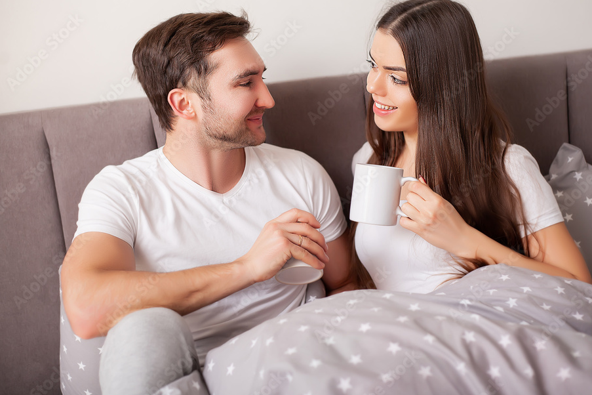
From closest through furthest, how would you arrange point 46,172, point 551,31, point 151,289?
point 151,289, point 46,172, point 551,31

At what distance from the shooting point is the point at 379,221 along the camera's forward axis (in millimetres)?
1001

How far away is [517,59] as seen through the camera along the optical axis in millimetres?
1437

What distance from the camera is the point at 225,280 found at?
1056 mm

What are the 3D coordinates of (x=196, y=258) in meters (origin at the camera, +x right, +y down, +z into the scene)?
(-0.25, 0.15, 1.17)

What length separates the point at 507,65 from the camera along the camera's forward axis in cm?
143

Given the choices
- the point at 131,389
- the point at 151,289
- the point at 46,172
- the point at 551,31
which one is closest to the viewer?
the point at 131,389

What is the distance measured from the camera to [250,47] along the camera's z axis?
1217mm

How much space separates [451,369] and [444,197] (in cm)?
53

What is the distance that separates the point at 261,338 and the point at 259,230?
45 cm

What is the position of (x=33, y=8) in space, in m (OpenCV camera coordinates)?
(-0.76, -0.55, 1.35)

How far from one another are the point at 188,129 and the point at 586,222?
112cm

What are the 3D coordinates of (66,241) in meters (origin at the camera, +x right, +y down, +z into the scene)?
(-0.64, 0.12, 1.31)

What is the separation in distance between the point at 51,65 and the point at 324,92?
0.83m

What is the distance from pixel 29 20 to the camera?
136 cm

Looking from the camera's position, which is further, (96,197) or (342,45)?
(342,45)

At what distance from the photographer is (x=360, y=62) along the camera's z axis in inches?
59.7

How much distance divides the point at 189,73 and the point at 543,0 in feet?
3.91

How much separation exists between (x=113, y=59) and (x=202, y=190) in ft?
1.78

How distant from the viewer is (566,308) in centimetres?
86

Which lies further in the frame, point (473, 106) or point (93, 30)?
point (93, 30)

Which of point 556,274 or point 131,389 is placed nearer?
point 131,389

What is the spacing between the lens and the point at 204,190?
122cm
